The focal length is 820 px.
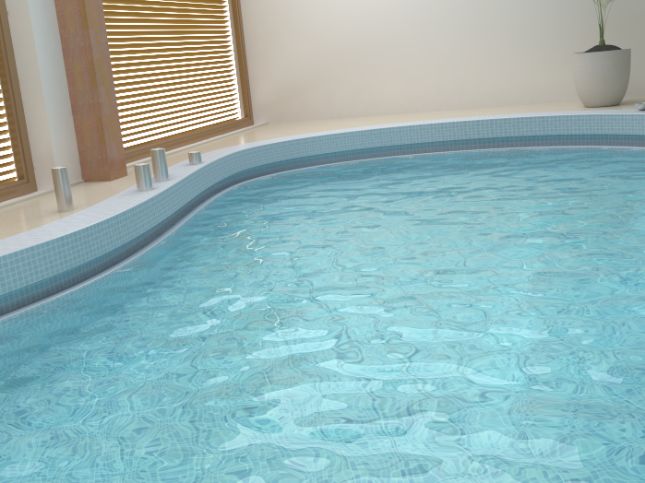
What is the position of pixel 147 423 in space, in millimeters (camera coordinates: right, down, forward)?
(-614, 638, 2856)

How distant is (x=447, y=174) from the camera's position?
7.54m

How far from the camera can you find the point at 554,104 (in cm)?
1063

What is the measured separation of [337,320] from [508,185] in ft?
11.1

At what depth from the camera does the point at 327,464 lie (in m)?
2.46

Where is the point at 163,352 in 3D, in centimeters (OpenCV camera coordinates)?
(-69, 48, 355)

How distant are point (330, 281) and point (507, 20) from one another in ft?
24.6

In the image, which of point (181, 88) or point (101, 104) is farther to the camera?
point (181, 88)

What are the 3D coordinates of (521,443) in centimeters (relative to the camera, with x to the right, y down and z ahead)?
(60, 61, 248)

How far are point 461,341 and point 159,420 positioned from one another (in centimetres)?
126

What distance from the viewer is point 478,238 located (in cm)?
505

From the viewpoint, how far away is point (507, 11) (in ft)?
35.4

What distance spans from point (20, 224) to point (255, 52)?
22.7 ft

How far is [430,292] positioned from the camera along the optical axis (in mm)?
4047

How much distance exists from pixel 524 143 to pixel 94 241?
5.42 metres

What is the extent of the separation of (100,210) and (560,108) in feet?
21.6

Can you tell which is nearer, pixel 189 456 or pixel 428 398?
pixel 189 456

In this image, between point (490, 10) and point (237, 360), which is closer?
point (237, 360)

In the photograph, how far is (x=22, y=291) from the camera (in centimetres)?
450

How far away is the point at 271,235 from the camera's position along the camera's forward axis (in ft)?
18.7

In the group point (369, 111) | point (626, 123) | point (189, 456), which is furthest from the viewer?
point (369, 111)

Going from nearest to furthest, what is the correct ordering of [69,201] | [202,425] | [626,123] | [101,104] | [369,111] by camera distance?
1. [202,425]
2. [69,201]
3. [101,104]
4. [626,123]
5. [369,111]

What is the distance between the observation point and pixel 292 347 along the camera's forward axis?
137 inches
